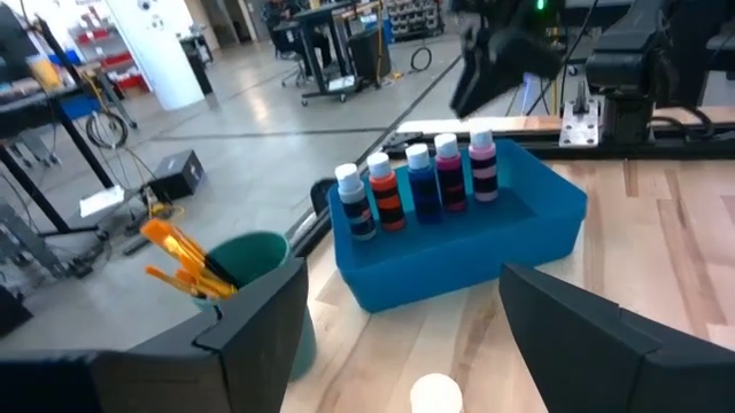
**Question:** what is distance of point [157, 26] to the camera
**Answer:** 4.917 m.

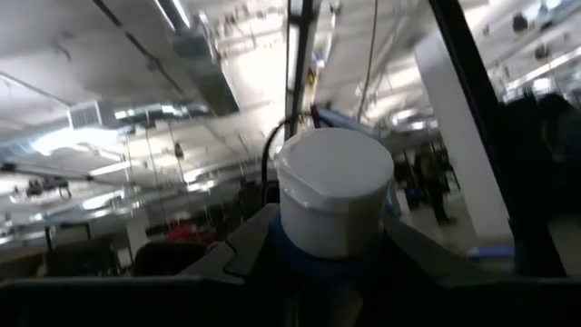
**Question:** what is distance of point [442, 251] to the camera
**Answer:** 0.070 m.

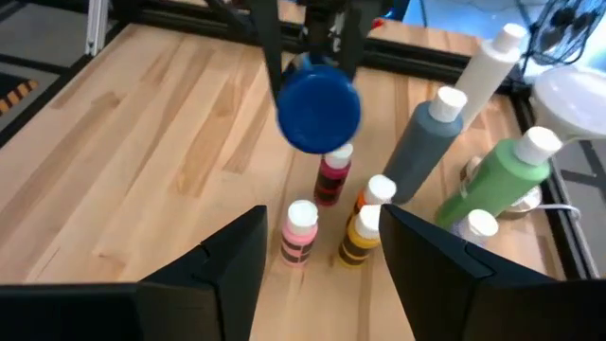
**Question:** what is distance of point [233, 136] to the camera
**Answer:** 0.445 m.

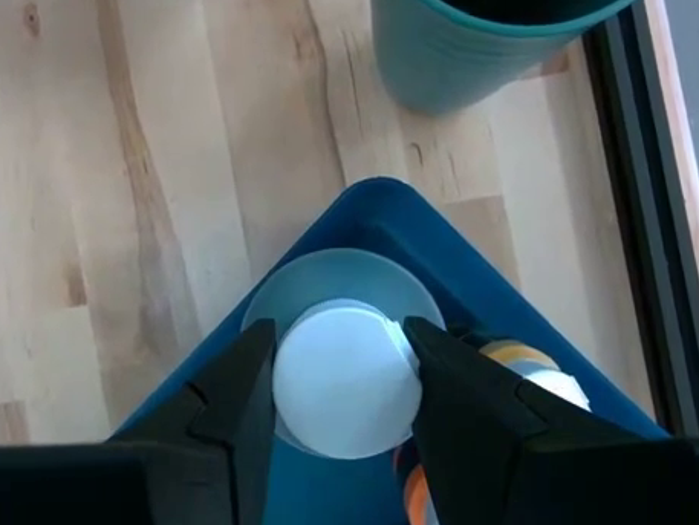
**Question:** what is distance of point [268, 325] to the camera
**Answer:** 0.100 m.

